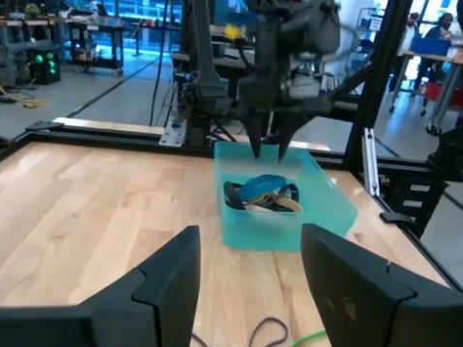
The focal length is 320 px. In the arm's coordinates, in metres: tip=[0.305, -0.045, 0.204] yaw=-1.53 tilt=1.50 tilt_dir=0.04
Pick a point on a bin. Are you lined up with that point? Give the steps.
Bin: at (280, 230)
Going straight down, the gripper lands: below the picture
Offset right in the picture ~ 0.089 m
Offset up in the picture ~ 0.265 m
Picture right, in the arm's axes = (cos(yaw), sin(yaw)) = (cos(-1.53), sin(-1.53)) = (0.041, -0.999)
Picture up, in the arm's axes = (-sin(yaw), cos(yaw)) = (0.999, 0.041)
Move = offset right * picture right + offset up * picture up = 0.089 * (0.041, -0.999) + 0.265 * (0.999, 0.041) = (0.268, -0.078) m
Goal = tip + move = (0.305, -0.045) + (0.268, -0.078) = (0.573, -0.123) m
Distance to move = sqrt(0.268**2 + (-0.078)**2) = 0.279 m
Lined up (within 0.02 m)? 0.279 >= 0.02, so no
